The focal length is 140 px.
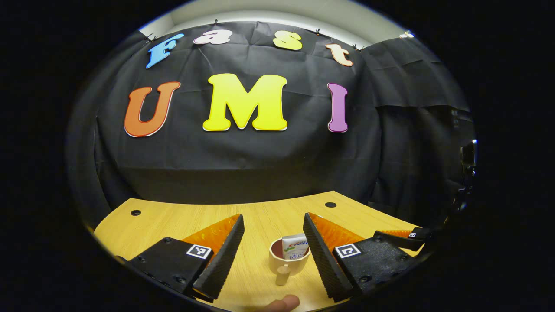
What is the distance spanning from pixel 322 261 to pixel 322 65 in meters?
0.907

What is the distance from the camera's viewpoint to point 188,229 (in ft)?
1.042

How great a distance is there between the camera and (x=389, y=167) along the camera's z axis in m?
0.629

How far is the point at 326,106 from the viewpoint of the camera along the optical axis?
1.934ft

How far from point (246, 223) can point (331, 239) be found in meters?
0.389

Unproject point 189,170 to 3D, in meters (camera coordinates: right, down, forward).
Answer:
(-0.323, 0.044, 0.452)

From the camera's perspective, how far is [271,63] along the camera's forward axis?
20.28 inches

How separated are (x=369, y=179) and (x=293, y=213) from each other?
57.4 centimetres

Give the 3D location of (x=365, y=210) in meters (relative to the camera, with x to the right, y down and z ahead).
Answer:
(0.375, 0.237, 0.454)

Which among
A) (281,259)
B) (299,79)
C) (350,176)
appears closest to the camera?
(281,259)

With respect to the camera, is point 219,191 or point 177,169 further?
point 219,191

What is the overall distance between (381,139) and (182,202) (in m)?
1.139

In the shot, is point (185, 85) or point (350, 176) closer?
point (185, 85)

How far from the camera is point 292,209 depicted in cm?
50.9

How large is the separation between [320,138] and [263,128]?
0.869ft

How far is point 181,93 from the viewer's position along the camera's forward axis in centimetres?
40.8

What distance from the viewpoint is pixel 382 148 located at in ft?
2.238

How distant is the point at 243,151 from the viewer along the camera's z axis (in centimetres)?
51.6

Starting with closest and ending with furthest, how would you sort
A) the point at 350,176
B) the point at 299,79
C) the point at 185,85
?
the point at 185,85
the point at 299,79
the point at 350,176

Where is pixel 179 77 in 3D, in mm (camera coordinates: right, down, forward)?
(-418, -410, 389)

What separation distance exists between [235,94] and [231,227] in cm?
53.8

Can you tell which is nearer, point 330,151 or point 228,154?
point 228,154

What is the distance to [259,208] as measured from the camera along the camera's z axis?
1.706 ft
